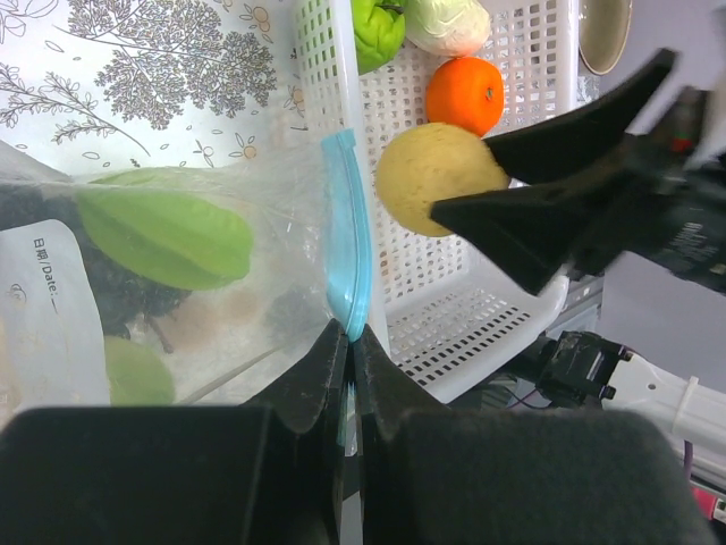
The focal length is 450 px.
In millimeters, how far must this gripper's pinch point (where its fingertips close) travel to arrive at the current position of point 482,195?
137

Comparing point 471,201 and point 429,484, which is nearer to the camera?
point 429,484

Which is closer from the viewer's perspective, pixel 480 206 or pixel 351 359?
pixel 351 359

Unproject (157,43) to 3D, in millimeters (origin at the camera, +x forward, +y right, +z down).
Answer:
(275, -123, -146)

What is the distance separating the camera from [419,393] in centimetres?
8.4

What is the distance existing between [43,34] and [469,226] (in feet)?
0.850

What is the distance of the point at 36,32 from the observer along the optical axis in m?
0.239

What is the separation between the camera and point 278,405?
0.257ft

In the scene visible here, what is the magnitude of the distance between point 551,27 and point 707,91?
224 millimetres

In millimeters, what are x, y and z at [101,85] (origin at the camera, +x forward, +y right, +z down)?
(261, -150, -113)

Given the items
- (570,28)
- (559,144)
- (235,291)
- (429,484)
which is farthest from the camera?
(570,28)

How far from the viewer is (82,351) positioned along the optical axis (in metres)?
0.231

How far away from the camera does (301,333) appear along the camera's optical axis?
0.385 meters

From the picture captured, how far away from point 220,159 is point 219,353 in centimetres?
14.5

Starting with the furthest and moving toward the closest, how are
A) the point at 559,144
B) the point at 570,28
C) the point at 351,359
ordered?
the point at 570,28
the point at 559,144
the point at 351,359

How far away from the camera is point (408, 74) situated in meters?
0.402

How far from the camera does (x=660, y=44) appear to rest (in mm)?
614

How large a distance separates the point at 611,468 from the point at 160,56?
323 mm

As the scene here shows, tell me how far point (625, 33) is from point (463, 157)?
44.7 cm

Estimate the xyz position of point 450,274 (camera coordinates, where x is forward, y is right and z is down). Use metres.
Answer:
(0.497, 0.108, -0.003)

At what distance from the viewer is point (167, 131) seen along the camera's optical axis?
0.946 feet

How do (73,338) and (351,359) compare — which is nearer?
(351,359)

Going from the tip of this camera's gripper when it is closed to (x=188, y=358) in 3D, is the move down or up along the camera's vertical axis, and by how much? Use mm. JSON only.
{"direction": "down", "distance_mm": 42}

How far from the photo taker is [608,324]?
30.92 inches

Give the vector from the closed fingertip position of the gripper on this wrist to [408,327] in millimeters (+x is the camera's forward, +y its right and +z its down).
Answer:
(293, 56, 32)

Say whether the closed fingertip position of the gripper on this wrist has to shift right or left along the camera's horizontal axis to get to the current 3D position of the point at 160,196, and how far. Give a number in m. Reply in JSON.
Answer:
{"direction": "left", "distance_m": 0.106}

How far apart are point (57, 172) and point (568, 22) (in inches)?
16.10
